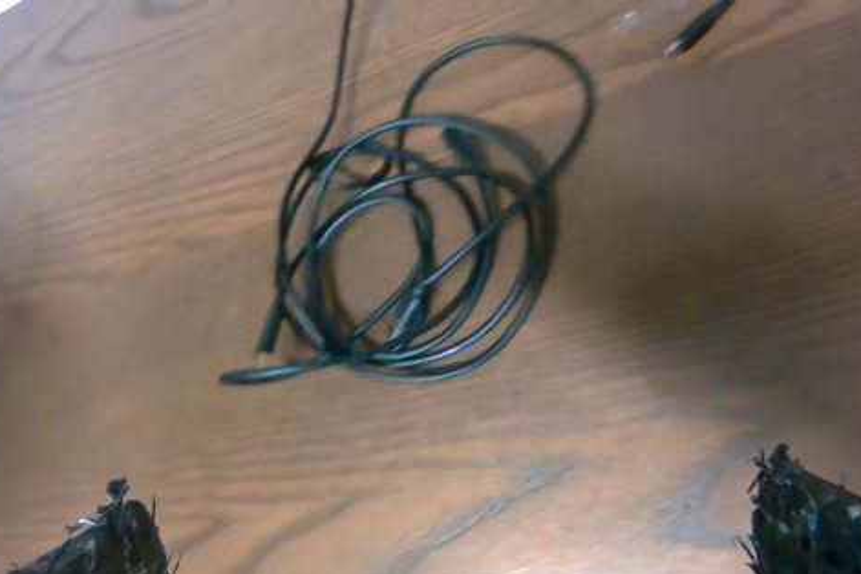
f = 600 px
> Along the line the hand is pointing, how far ahead of the fingertips does the coil seen at column 414, row 275 lie?
A) 0.238 m B) 0.451 m
A
> Where does the coil seen at column 414, row 275 sit laterally compared with the fingertips (meters)?
0.014 m to the left
